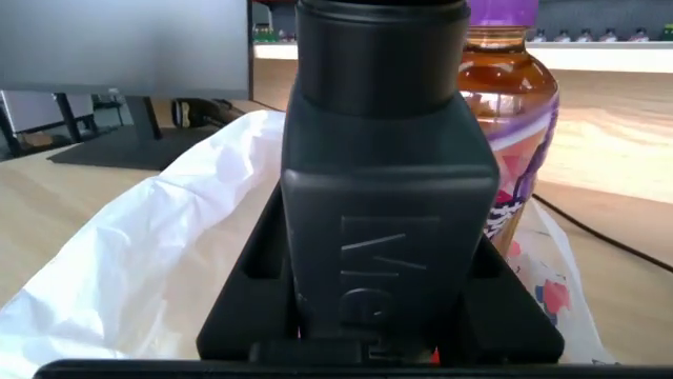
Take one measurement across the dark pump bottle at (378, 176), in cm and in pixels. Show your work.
True size ≈ 3.4 cm
Endpoints: (282, 176), (497, 176)
Apparent size = 497 − 282 = 215 px
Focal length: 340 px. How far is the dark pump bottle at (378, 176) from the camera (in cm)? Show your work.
Depth = focal length × true size ÷ apparent size = 340 × 3.4 ÷ 215 = 5.4 cm
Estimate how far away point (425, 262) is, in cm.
6.3
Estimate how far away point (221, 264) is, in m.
0.23
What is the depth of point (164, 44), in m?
0.55
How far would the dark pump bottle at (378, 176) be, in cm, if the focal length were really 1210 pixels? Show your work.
Depth = focal length × true size ÷ apparent size = 1210 × 3.4 ÷ 215 = 19.1 cm
